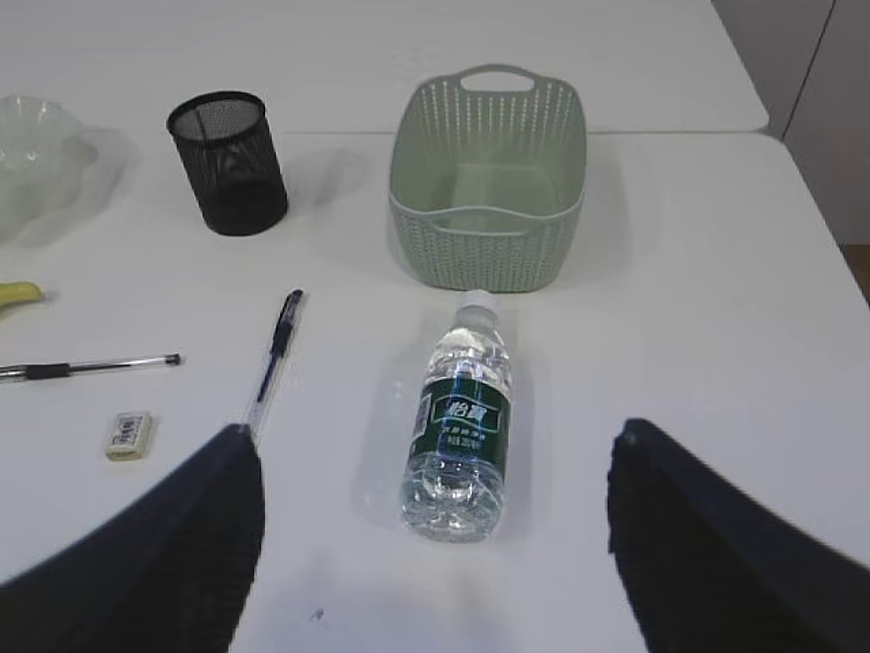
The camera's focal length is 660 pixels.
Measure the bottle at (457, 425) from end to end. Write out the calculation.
Real size ≈ 17.4 cm
Opposite edges: (448, 540), (469, 293)
Size in the image = √((469 - 448)² + (540 - 293)²) = 248 px
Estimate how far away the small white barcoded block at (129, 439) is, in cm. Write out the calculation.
Real size ≈ 3.4 cm
Opposite edges: (129, 412), (129, 459)
Size in the image = 459 - 412 = 47 px
Distance = focal length · real size / size in the image = 660 · 3.4 / 47 = 47.7 cm
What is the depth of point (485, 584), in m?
0.388
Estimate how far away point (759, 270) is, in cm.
55.0
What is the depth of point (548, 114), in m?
0.626
